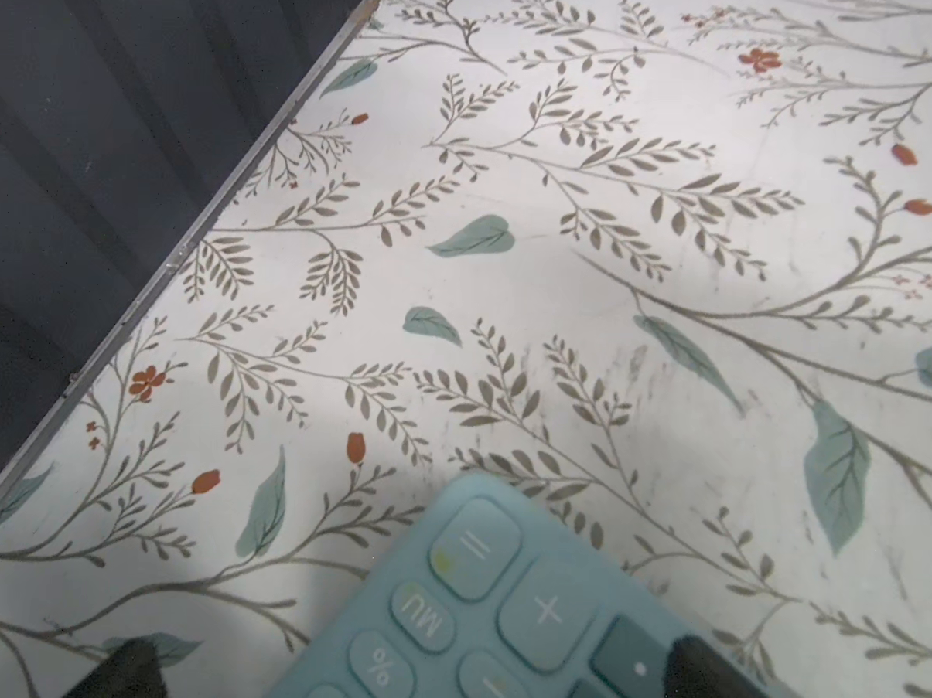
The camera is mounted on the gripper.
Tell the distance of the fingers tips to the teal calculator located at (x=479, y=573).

About 3.7 cm.

